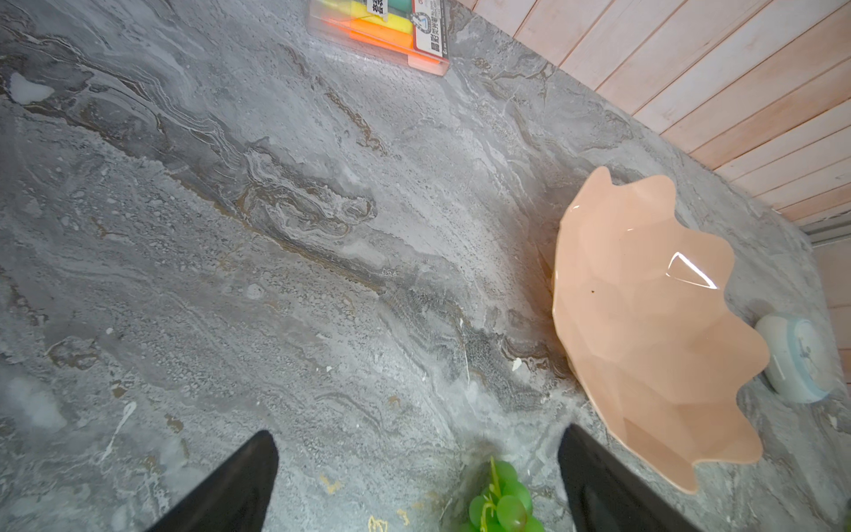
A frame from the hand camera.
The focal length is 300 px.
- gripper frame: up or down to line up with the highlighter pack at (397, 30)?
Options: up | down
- up
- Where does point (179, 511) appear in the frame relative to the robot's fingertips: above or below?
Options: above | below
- below
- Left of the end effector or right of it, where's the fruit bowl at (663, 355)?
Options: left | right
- right
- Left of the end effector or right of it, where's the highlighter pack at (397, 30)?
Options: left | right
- left
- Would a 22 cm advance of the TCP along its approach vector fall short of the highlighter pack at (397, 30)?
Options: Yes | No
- Yes
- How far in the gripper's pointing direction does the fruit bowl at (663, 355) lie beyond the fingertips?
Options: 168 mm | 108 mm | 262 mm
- 168 mm
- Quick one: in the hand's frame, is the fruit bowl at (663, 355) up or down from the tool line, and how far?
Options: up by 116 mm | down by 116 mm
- down by 116 mm
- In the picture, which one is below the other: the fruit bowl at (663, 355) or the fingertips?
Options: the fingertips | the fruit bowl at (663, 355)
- the fingertips
